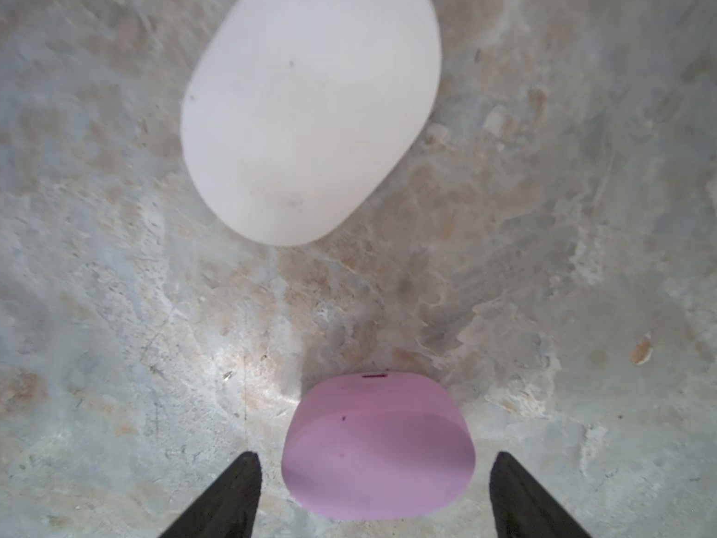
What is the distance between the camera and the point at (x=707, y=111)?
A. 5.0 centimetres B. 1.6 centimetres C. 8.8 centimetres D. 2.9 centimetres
C
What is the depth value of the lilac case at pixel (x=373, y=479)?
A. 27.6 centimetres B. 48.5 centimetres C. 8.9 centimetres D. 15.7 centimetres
C
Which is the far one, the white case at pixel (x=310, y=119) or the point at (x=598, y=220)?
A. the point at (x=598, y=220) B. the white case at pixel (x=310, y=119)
A
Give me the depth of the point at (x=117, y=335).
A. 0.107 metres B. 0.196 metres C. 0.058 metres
A
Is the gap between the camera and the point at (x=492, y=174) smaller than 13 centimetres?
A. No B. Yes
B
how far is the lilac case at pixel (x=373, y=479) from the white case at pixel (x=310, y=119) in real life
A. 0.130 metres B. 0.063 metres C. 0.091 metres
C
